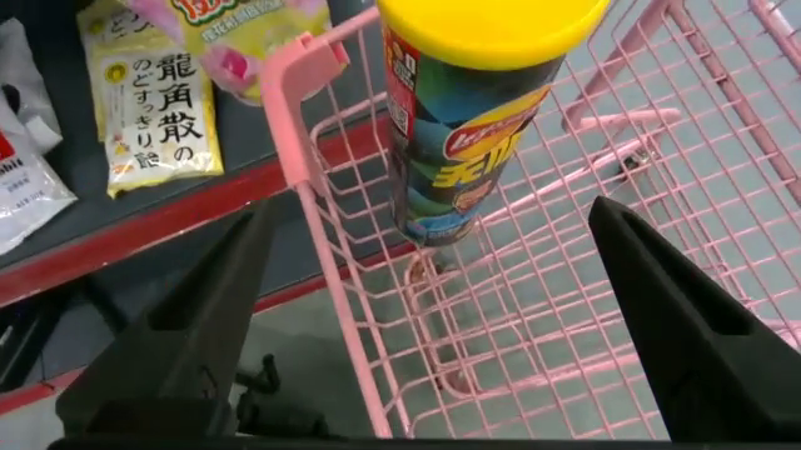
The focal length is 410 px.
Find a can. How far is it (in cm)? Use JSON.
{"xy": [473, 51], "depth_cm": 10.6}
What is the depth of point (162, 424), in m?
0.061
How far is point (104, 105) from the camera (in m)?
0.454
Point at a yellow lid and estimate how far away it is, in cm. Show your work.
Position in the image: (502, 35)
Endpoints: (399, 35), (587, 35)
Apparent size = 587 − 399 = 188 px
Actual size ≈ 5.0 cm
Distance = focal length × actual size / apparent size = 410 × 5.0 / 188 = 10.9 cm
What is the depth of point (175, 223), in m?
0.472
